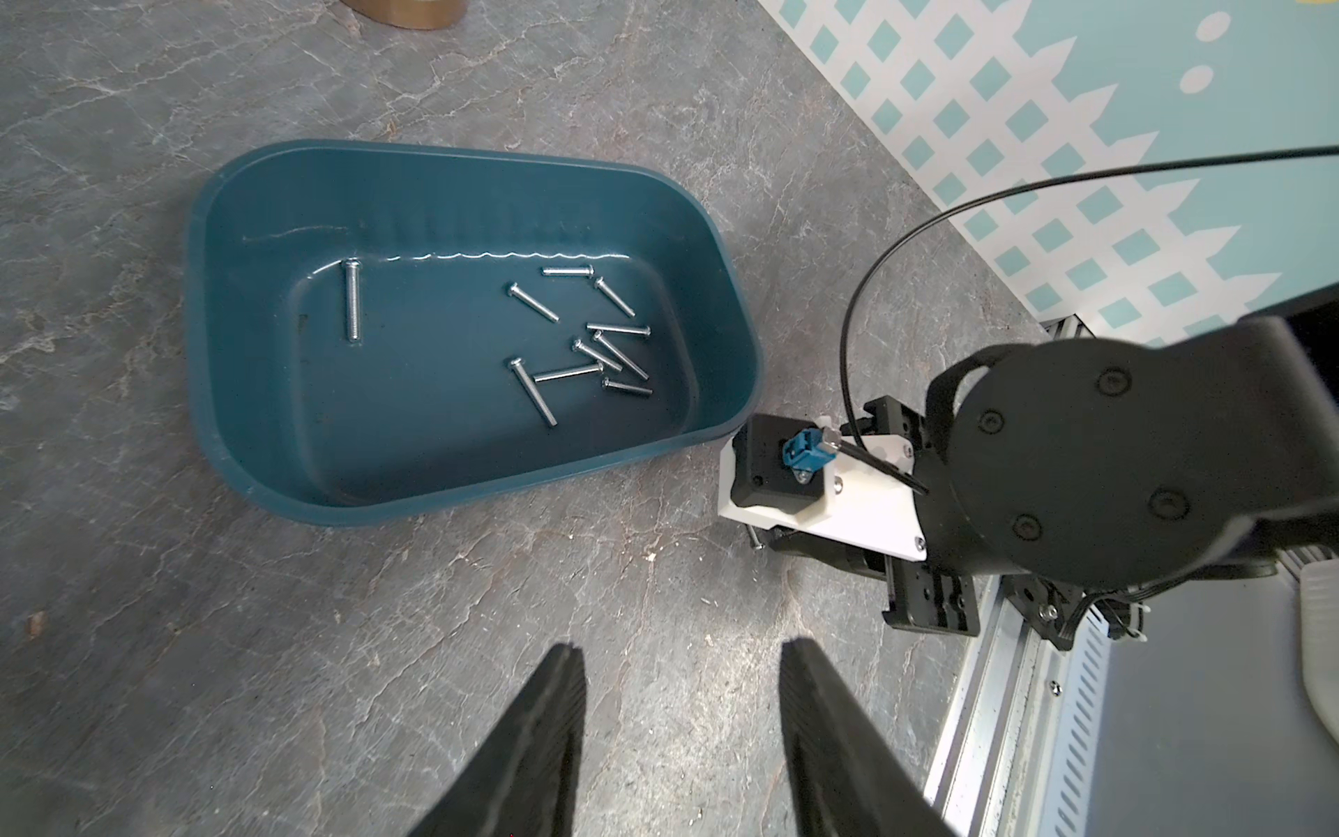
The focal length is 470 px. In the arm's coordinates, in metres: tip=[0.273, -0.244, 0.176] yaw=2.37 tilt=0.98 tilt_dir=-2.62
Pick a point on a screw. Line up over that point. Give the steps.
Screw: pixel (1025, 524)
Where the gripper would land: (550, 658)
Error right in the image ≈ 0.107 m
Error up in the image ≈ 0.034 m
Image right, in the arm's axes = (cos(yaw), sin(yaw)) = (cos(2.37), sin(2.37)) = (-0.717, 0.697)
Image up, in the arm's axes = (-sin(yaw), cos(yaw)) = (-0.697, -0.717)
Move = error right × image right + error up × image up = 0.107 × (-0.717, 0.697) + 0.034 × (-0.697, -0.717) = (-0.100, 0.050) m
Goal = tip + move = (0.273, -0.244) + (-0.100, 0.050) = (0.173, -0.194) m
Distance to move = √((-0.100)² + 0.050²) = 0.112 m
Lined up before the move (within 0.02 m)? 0.112 ≥ 0.02, so no
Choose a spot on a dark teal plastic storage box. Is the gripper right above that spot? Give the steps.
Dark teal plastic storage box: pixel (392, 425)
Where the gripper would land: (550, 658)
Error right in the image ≈ -0.090 m
Error up in the image ≈ 0.098 m
Image right, in the arm's axes = (cos(yaw), sin(yaw)) = (cos(2.37), sin(2.37)) = (-0.717, 0.697)
Image up, in the arm's axes = (-sin(yaw), cos(yaw)) = (-0.697, -0.717)
Move = error right × image right + error up × image up = -0.090 × (-0.717, 0.697) + 0.098 × (-0.697, -0.717) = (-0.004, -0.133) m
Goal = tip + move = (0.273, -0.244) + (-0.004, -0.133) = (0.269, -0.377) m
Distance to move = √((-0.004)² + (-0.133)²) = 0.133 m
Lined up (within 0.02 m)? 0.133 ≥ 0.02, so no
